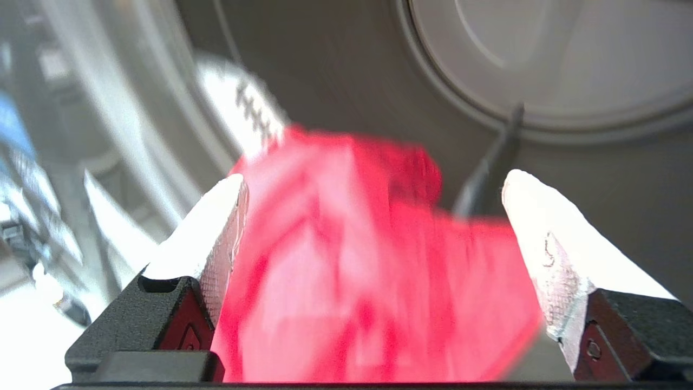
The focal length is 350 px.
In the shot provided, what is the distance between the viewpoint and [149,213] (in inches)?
12.19

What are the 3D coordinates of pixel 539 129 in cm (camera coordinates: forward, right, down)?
(70.9, 39.2, -13.2)

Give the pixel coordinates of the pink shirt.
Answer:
(368, 260)

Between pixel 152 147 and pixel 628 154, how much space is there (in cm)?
75.9

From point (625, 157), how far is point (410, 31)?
48.0cm

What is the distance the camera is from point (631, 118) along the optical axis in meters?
0.62

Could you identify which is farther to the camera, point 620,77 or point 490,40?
point 490,40

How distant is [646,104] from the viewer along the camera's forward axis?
600 millimetres

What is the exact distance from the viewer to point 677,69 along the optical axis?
56.0 cm

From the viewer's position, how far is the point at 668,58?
1.845ft

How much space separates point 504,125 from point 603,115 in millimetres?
171

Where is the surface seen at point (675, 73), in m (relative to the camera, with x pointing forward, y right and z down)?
(0.563, 0.535, -0.196)

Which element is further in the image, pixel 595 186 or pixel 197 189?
pixel 595 186

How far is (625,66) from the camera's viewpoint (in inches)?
23.60

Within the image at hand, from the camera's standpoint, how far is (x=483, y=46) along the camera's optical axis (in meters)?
0.72

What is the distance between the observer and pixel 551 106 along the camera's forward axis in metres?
0.69

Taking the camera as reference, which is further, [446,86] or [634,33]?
[446,86]

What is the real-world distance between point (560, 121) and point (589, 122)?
4.9cm
